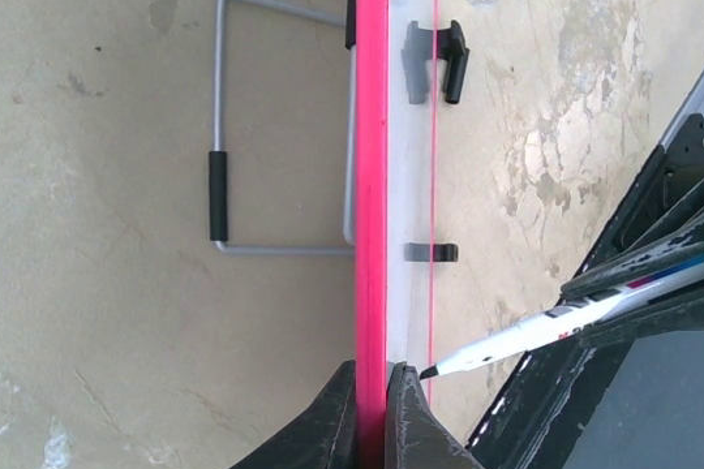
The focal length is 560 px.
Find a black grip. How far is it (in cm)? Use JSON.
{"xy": [217, 158], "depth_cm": 32.7}
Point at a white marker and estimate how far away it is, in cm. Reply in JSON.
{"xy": [558, 323], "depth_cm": 17.9}
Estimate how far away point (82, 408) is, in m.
0.30
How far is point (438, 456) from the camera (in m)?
0.09
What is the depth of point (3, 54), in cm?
26.8
